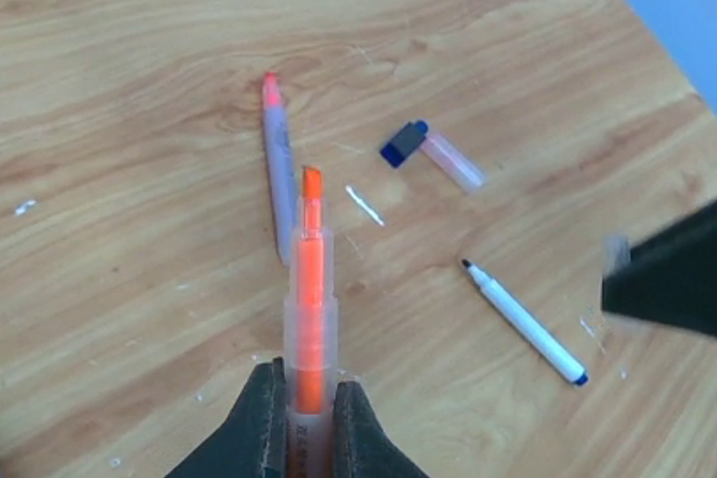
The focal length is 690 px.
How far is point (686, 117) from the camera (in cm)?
53.0
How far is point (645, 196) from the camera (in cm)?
45.7
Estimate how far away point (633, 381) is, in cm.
37.5
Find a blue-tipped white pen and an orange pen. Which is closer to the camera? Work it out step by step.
Blue-tipped white pen: pixel (539, 337), depth: about 34.6 cm
Orange pen: pixel (311, 306), depth: about 12.3 cm
Depths: 12.3 < 34.6
Closer: orange pen
